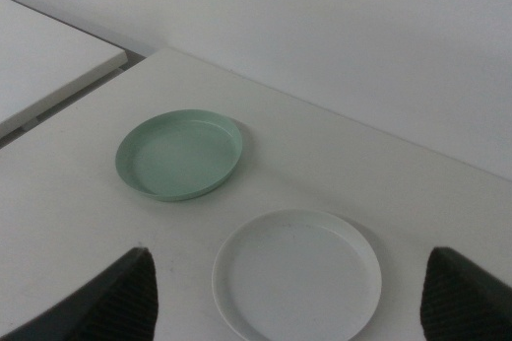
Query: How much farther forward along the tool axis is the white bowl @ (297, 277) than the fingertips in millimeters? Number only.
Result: 340
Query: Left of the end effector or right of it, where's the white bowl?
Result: right
